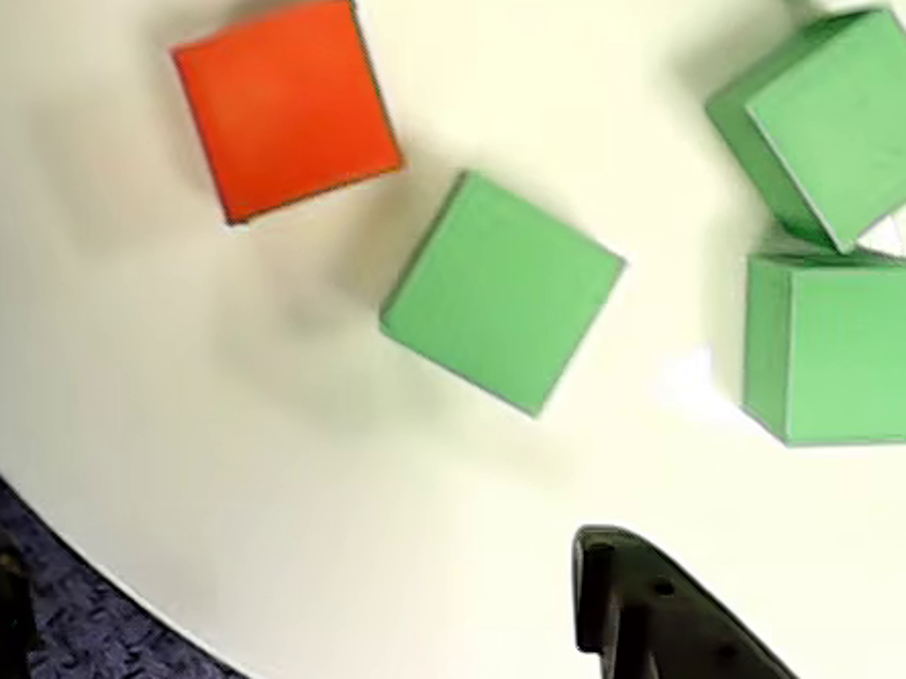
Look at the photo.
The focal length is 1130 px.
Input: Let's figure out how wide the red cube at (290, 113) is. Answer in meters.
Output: about 0.021 meters
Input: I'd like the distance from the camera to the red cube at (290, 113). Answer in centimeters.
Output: about 12.8 centimeters
